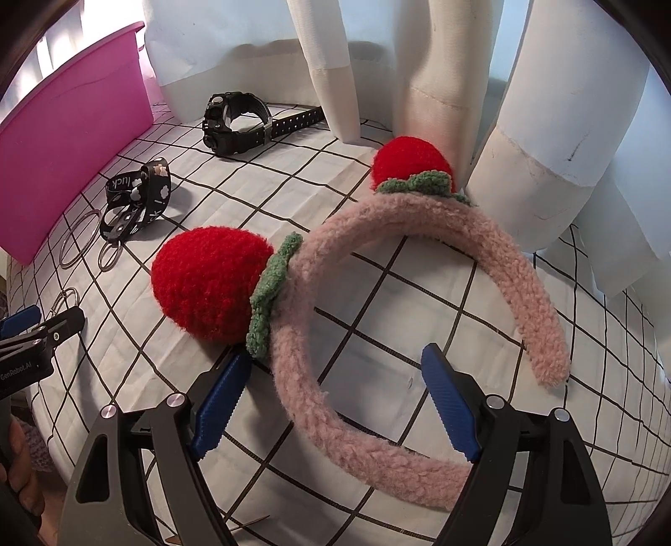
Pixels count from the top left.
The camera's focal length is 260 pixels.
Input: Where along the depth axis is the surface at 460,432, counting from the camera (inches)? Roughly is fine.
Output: Its depth is about 3 inches.
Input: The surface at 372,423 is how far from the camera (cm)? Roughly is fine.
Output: Roughly 11 centimetres from the viewpoint.
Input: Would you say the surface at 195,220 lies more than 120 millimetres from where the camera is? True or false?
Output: true
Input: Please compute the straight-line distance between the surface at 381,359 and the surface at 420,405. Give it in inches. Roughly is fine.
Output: Around 1 inch, point to point.
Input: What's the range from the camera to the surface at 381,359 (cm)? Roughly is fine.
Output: 12 centimetres.
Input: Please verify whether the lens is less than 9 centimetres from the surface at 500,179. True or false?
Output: false
